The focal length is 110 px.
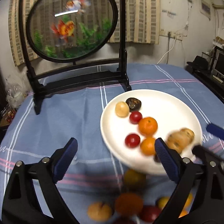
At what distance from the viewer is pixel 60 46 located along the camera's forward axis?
10.21 inches

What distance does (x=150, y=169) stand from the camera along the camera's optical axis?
0.153 m

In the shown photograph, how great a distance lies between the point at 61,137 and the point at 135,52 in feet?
3.250

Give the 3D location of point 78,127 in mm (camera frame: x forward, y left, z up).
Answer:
(255, 84, -39)

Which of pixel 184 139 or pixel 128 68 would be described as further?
pixel 128 68

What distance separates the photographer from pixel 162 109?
0.286 metres

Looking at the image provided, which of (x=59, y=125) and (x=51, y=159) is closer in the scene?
(x=51, y=159)

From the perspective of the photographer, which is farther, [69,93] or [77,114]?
[69,93]

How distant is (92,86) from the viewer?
396 mm

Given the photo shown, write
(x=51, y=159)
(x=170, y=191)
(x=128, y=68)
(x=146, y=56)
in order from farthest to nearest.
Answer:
(x=146, y=56) > (x=128, y=68) > (x=170, y=191) > (x=51, y=159)

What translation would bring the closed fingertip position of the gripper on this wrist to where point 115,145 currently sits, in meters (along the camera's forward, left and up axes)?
(0.071, -0.002, -0.035)

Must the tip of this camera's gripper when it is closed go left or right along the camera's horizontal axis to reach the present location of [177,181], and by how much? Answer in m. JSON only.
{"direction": "right", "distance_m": 0.044}

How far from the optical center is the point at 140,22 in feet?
1.913

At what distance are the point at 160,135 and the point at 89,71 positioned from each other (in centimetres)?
42.2

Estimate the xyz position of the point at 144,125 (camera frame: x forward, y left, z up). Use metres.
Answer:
(0.215, -0.069, -0.030)

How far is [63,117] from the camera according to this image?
0.927 ft

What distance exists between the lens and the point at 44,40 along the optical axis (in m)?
0.225

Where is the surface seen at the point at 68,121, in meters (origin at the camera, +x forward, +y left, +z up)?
(0.269, 0.117, -0.027)

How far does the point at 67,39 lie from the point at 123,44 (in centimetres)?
18.7

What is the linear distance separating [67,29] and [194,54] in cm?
145.5

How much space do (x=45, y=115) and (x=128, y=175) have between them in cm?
29.4

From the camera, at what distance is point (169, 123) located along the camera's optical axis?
0.252m

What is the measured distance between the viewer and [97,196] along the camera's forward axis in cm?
14.4

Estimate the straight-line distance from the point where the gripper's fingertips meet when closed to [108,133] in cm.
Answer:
9.1

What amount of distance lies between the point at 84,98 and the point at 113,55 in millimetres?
751

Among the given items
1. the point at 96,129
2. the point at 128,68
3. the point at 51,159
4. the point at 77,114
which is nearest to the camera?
the point at 51,159

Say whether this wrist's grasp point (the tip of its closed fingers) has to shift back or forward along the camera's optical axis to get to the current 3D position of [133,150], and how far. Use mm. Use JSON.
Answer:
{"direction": "forward", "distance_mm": 74}
